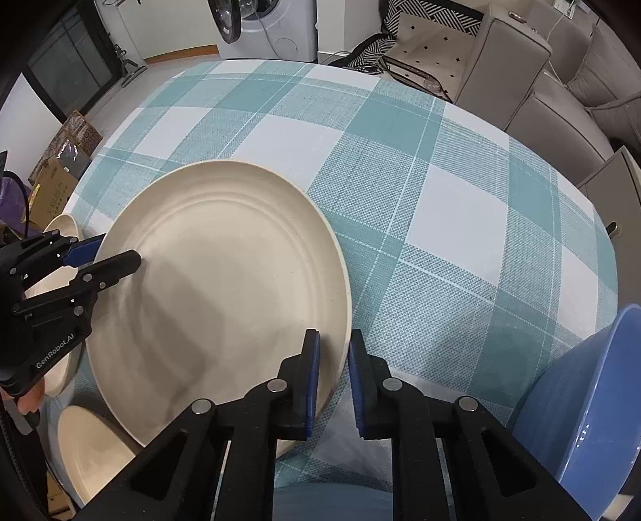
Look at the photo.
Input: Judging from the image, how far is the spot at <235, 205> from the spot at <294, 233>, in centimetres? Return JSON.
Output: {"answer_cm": 4.9}
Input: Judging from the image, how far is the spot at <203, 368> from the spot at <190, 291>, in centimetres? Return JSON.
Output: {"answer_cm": 5.2}
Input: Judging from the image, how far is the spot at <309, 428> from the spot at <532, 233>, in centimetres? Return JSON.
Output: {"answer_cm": 21.6}
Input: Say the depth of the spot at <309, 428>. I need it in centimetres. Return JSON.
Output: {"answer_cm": 6.2}
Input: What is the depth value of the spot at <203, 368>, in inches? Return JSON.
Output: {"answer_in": 5.2}
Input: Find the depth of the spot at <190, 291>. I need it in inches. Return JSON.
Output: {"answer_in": 5.9}
